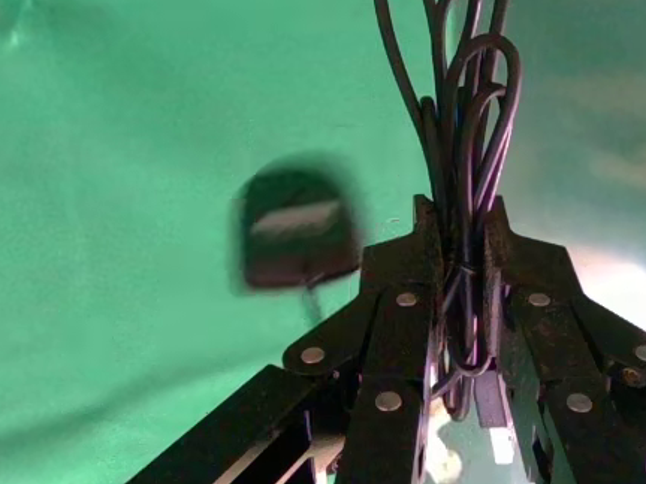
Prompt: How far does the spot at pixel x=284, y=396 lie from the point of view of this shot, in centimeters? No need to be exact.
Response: 10 cm or so.

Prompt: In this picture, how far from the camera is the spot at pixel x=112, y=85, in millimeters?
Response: Close to 371 mm.

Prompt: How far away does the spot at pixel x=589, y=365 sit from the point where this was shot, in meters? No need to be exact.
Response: I'd say 0.09 m.

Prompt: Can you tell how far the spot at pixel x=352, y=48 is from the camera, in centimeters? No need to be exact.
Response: Looks like 42 cm.

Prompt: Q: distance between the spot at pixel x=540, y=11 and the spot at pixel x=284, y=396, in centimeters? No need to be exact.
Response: Approximately 45 cm.

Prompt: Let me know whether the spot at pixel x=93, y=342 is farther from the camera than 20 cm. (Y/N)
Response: Y

